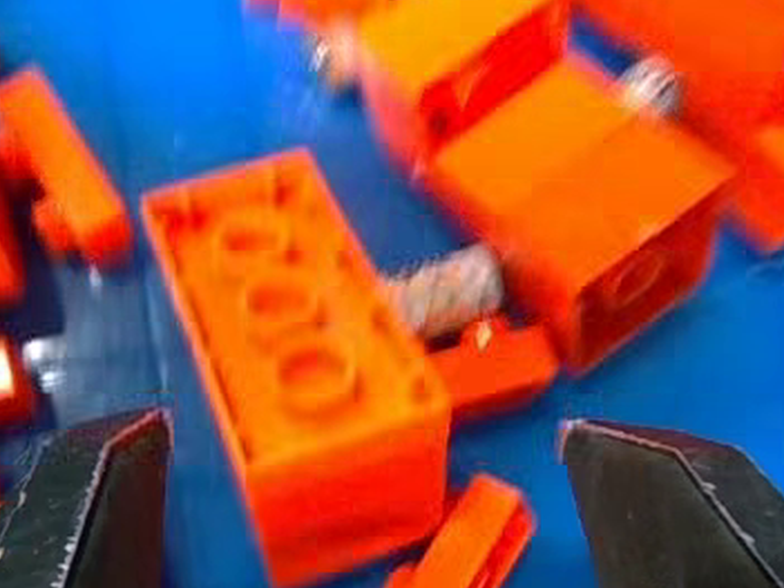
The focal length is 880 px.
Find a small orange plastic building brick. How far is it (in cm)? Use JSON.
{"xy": [329, 405], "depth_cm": 11.9}
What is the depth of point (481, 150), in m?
0.142
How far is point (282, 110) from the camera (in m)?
0.167
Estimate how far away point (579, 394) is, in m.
0.161
